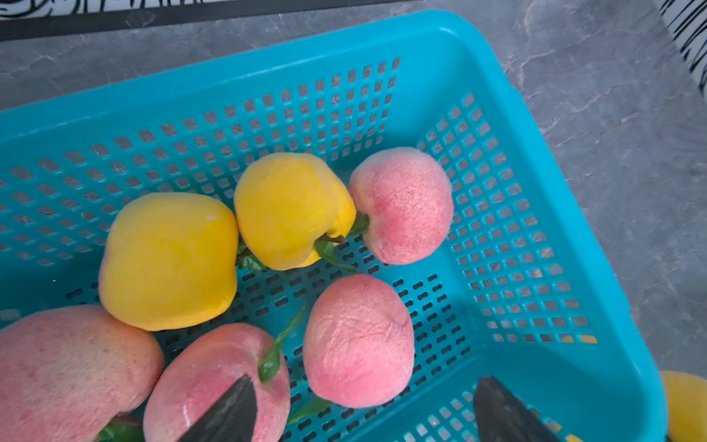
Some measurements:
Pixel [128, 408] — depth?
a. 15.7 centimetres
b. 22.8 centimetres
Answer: a. 15.7 centimetres
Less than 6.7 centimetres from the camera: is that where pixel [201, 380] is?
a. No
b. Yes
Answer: a. No
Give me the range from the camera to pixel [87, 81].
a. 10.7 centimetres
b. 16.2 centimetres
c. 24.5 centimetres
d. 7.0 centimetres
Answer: c. 24.5 centimetres
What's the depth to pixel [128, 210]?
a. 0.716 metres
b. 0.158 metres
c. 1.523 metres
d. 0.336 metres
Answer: b. 0.158 metres
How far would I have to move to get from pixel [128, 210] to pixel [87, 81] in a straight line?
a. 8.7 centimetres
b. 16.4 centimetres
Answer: b. 16.4 centimetres
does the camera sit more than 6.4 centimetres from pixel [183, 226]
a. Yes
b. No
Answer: a. Yes
